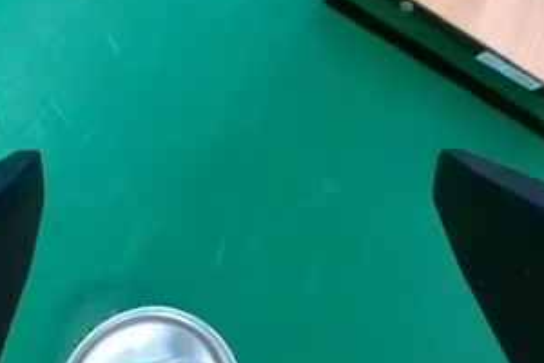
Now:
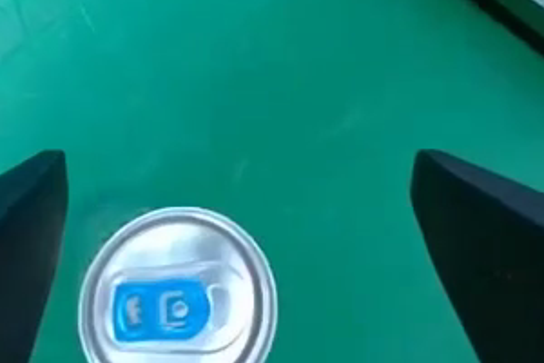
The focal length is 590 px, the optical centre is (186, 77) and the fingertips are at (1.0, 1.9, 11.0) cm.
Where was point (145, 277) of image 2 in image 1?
out of view
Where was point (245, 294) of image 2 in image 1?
out of view
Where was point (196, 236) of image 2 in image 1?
[164, 335]
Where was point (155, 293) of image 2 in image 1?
out of view
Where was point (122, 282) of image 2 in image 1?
out of view
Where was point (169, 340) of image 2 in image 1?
out of view
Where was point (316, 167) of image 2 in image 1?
[297, 241]
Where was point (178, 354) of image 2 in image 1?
out of view
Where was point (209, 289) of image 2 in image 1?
out of view
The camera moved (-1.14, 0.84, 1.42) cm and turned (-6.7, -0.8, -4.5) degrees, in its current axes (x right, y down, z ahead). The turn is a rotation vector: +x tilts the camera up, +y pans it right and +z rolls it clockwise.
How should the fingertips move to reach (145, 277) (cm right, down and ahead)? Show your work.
In image 1: out of view, so can't triangulate
Depth by eye ≈ 16.8 cm
Right of the camera = (x − centre x) × depth ÷ focal length = (145 − 186) × 16.8 ÷ 590 = -1.2 cm
Down from the camera = (y − centre y) × depth ÷ focal length = (277 − 77) × 16.8 ÷ 590 = 5.7 cm
From the fingertips = (right, down, depth) − fingertips = (-1.2, 5.7, 16.8) − (1.0, 1.9, 11.0) = (-2.2, 3.8, 5.8) cm
Is that point where the fingertips would close? no
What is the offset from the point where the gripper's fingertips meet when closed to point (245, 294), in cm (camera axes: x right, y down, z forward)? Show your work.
In image 1: out of view, so can't triangulate
Depth by eye ≈ 16.9 cm
Right of the camera = (x − centre x) × depth ÷ focal length = (245 − 186) × 16.9 ÷ 590 = 1.7 cm
Down from the camera = (y − centre y) × depth ÷ focal length = (294 − 77) × 16.9 ÷ 590 = 6.2 cm
From the fingertips = (right, down, depth) − fingertips = (1.7, 6.2, 16.9) − (1.0, 1.9, 11.0) = (0.7, 4.3, 5.9) cm
Is that point where the fingertips would close? no
